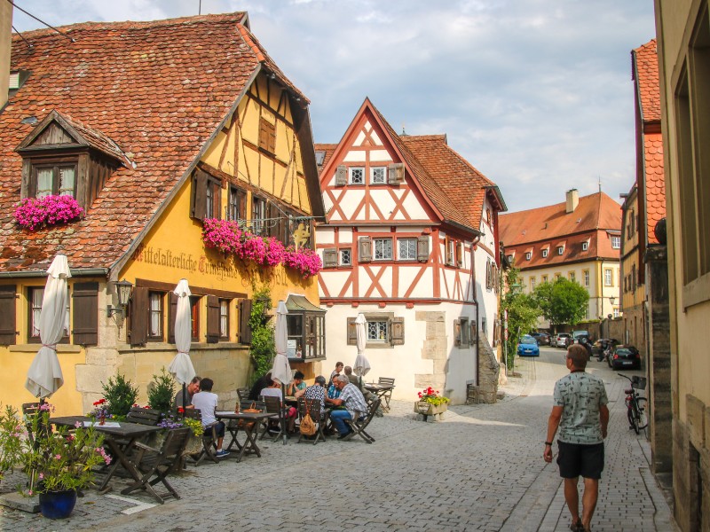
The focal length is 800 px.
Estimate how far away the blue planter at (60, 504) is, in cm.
803.9
